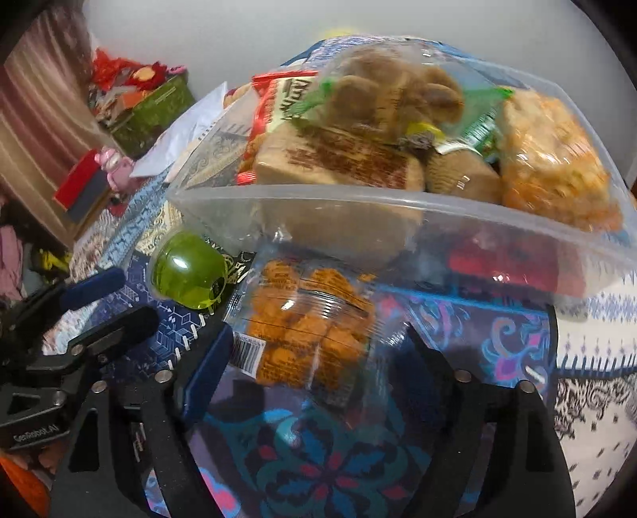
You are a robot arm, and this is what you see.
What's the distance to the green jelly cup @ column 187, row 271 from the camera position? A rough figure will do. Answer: 132mm
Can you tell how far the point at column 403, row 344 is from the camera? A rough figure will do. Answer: 97mm
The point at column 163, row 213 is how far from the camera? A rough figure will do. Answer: 231mm
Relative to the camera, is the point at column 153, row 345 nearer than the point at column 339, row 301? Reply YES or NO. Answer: NO
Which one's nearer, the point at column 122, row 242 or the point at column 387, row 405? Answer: The point at column 387, row 405
